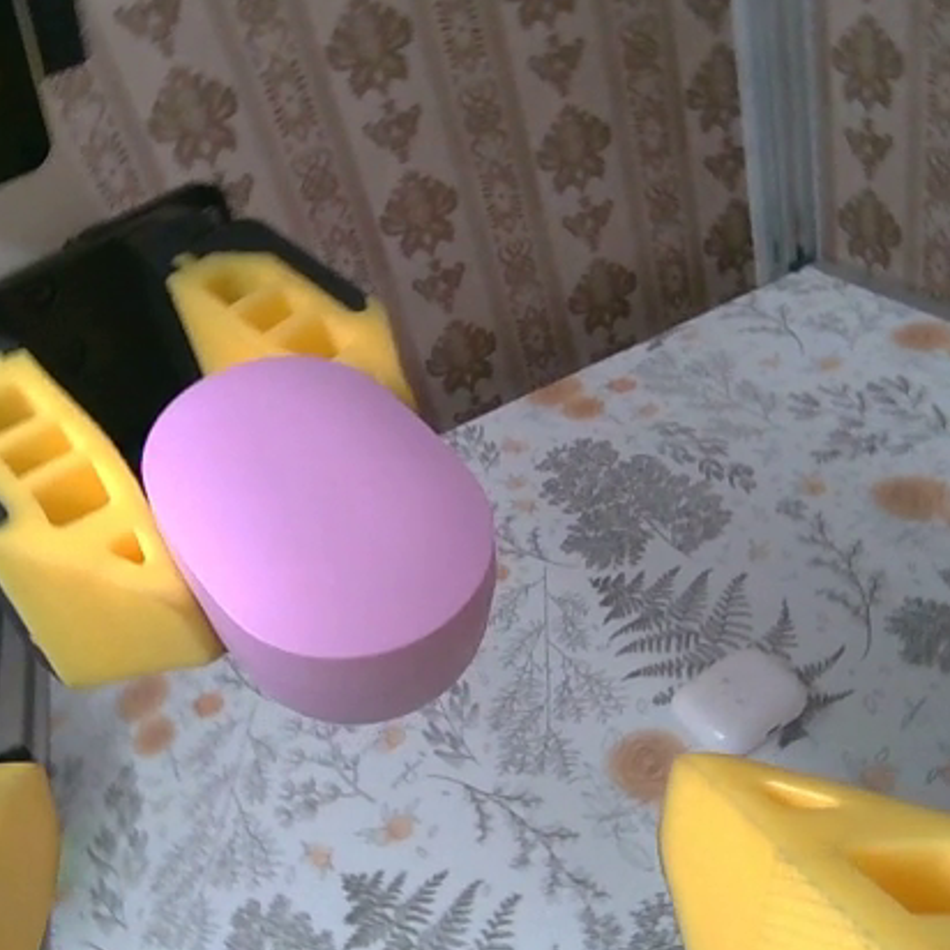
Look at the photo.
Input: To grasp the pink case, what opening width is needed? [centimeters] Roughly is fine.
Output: 4
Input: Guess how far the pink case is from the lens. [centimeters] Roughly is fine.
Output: 12
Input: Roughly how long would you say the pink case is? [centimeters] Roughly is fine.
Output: 6
